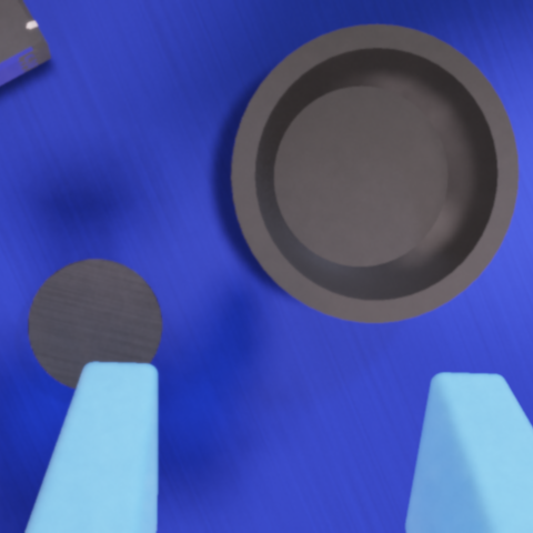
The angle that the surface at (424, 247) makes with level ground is 44 deg.
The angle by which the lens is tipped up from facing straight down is 12 deg.
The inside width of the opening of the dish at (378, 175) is 4.3 centimeters.
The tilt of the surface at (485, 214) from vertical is 12 deg.
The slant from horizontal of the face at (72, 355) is 0 deg.
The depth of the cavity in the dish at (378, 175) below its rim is 0.9 centimeters.
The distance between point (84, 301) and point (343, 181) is 5.1 centimeters.
